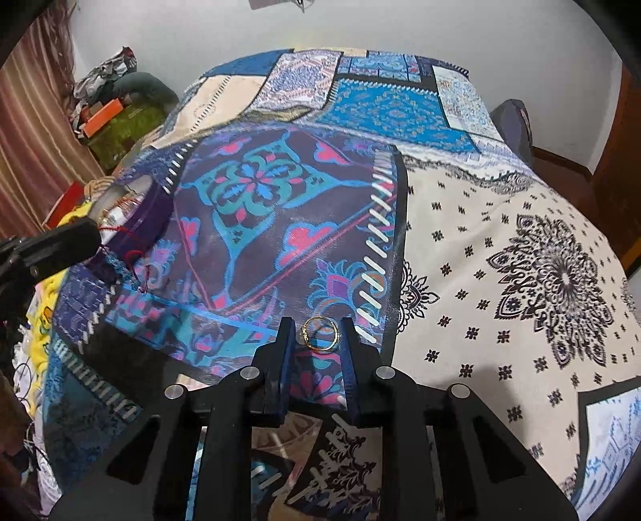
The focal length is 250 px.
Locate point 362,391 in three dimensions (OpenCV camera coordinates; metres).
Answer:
(0.016, 0.041, 0.072)

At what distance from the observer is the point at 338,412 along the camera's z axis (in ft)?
0.347

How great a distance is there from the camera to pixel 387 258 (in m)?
0.141

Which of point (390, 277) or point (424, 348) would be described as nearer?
point (424, 348)

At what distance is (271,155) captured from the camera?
0.190 m

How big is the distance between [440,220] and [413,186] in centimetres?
3.1

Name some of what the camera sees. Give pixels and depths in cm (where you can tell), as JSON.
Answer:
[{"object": "tin", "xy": [140, 209], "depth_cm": 15.8}, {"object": "hanging red cord", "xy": [135, 253]}, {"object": "gold ring", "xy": [320, 339]}, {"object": "patchwork bedspread", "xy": [500, 256], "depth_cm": 11.3}]

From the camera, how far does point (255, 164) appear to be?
18.4cm

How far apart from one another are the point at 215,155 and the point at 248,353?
175mm

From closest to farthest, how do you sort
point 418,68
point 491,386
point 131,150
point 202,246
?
point 491,386 < point 202,246 < point 418,68 < point 131,150

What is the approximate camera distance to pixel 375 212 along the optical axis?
14.8 cm

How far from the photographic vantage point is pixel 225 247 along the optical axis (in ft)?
0.523

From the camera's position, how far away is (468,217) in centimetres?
13.7

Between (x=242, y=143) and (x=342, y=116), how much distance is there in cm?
21.9

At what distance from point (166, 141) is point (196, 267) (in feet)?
1.270

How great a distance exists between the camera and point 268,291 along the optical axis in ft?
0.479

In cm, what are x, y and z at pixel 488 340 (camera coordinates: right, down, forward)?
(8.0, 3.4, 8.8)

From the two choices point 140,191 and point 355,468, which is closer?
point 355,468
